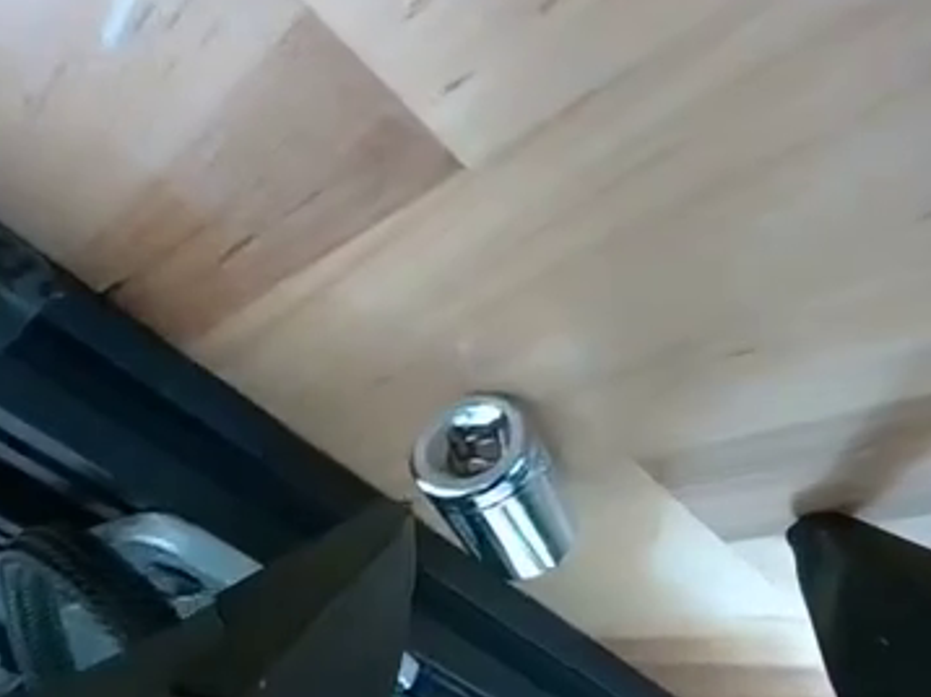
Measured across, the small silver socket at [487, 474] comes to 13 mm.
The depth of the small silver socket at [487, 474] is 95 mm.
